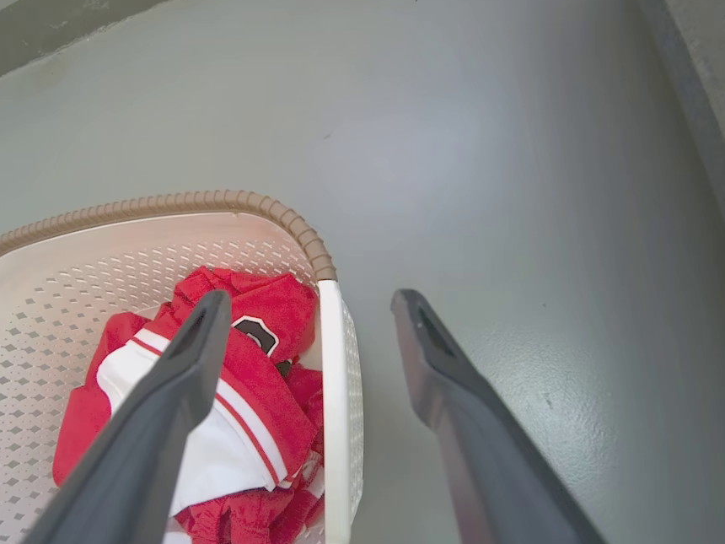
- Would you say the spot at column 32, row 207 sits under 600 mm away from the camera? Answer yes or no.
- yes
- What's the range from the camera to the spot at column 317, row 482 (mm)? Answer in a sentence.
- The scene depth at the spot at column 317, row 482 is 254 mm.
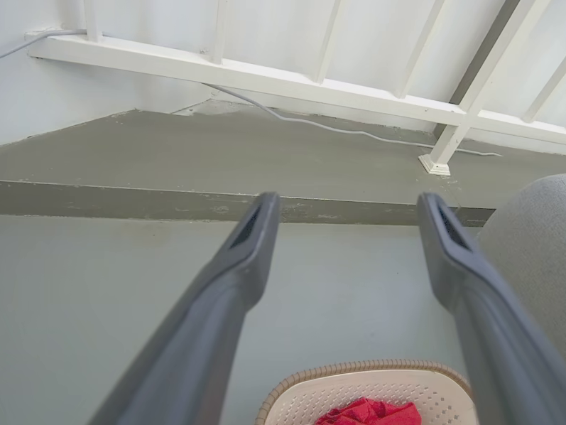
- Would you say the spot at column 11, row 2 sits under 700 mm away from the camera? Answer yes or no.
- yes
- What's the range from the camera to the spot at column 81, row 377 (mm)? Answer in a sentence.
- The scene depth at the spot at column 81, row 377 is 473 mm.
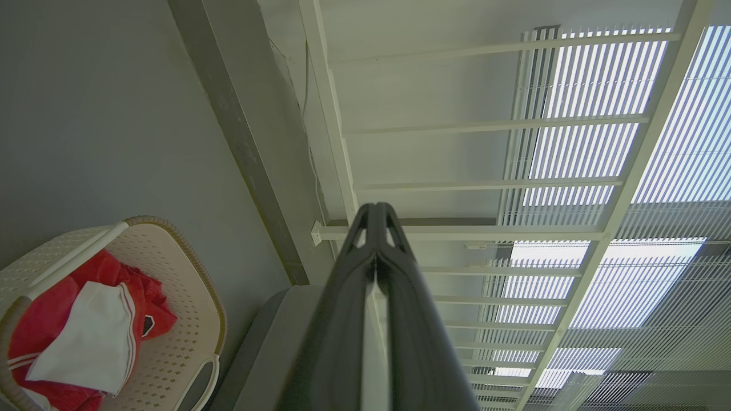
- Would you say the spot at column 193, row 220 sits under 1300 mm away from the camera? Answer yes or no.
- yes
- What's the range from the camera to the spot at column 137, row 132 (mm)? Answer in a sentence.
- The scene depth at the spot at column 137, row 132 is 456 mm.
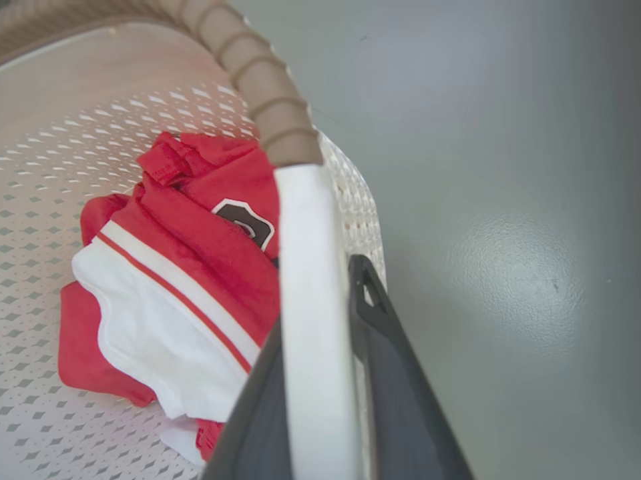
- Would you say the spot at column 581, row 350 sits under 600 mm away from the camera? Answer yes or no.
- yes
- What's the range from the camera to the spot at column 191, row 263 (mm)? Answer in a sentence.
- The scene depth at the spot at column 191, row 263 is 176 mm.
